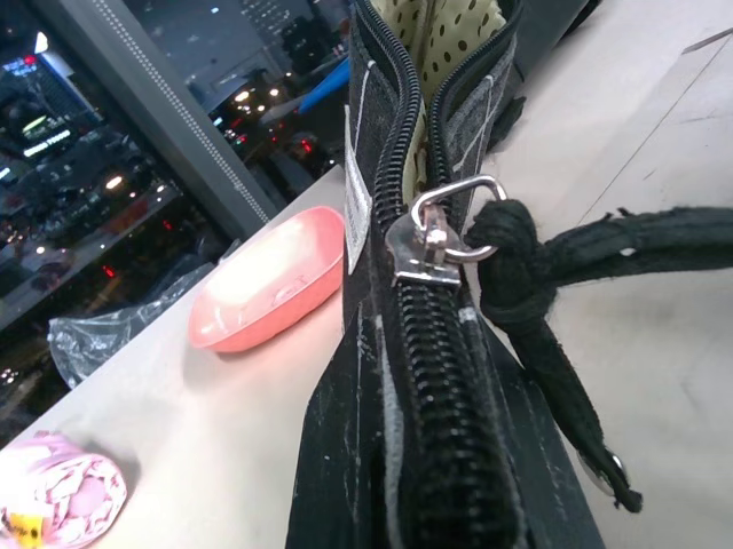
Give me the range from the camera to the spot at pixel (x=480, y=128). 10.9 centimeters
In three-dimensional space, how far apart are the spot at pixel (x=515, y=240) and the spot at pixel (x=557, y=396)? 2.9 centimeters
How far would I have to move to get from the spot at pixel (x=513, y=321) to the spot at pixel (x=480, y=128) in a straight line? 5.8 centimeters
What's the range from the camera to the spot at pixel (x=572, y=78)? 43.1 centimeters
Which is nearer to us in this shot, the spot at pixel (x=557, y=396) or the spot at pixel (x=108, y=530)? the spot at pixel (x=557, y=396)
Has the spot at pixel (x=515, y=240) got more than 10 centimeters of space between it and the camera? no
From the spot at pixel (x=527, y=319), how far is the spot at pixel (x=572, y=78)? 45.0 centimeters
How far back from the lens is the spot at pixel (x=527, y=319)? 6.9 centimeters
